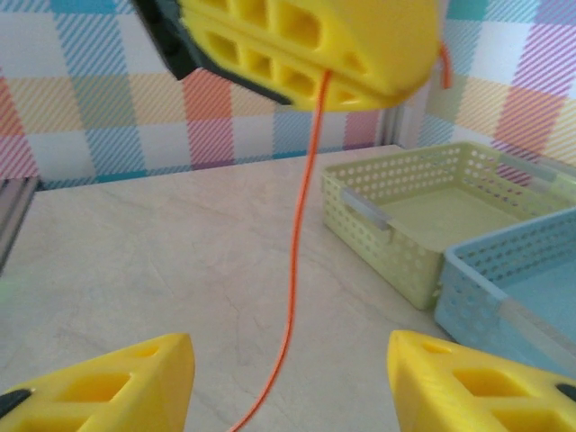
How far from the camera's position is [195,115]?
0.662 meters

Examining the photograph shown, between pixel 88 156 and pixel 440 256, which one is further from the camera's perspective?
pixel 88 156

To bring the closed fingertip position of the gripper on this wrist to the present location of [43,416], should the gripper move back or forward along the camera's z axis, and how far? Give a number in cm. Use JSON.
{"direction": "back", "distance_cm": 3.5}

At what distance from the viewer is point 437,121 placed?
2.335ft

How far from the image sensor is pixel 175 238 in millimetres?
462

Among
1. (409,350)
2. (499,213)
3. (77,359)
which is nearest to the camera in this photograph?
(409,350)

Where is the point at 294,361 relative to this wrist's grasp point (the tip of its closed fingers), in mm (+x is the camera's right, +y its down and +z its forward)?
(8, 90, 213)

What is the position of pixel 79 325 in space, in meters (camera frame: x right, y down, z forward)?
(-0.194, 0.103, 0.333)

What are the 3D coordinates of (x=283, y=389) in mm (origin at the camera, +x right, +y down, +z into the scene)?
(0, 138, 283)

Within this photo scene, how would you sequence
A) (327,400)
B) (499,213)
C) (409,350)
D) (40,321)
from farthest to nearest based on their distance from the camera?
(499,213)
(40,321)
(327,400)
(409,350)

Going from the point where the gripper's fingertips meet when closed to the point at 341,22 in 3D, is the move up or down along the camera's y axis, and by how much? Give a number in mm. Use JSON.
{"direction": "up", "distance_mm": 73}

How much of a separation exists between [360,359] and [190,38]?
0.946ft

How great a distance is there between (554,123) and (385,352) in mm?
444

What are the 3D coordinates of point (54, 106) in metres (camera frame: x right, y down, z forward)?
(-0.372, -0.180, 0.569)

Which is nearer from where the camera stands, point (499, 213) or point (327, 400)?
point (327, 400)

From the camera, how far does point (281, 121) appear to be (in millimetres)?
733

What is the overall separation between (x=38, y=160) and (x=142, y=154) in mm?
168

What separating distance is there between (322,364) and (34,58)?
0.594m

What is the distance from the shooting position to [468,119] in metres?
0.646

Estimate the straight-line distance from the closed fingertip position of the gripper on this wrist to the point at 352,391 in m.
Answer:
0.223

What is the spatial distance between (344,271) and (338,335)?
0.095m

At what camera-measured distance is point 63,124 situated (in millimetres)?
586

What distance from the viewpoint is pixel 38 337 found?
32.0 cm

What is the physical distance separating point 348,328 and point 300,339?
4.9 centimetres

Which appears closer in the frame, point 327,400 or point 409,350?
point 409,350

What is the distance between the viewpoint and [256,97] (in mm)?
689

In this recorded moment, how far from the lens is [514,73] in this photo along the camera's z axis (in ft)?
1.814
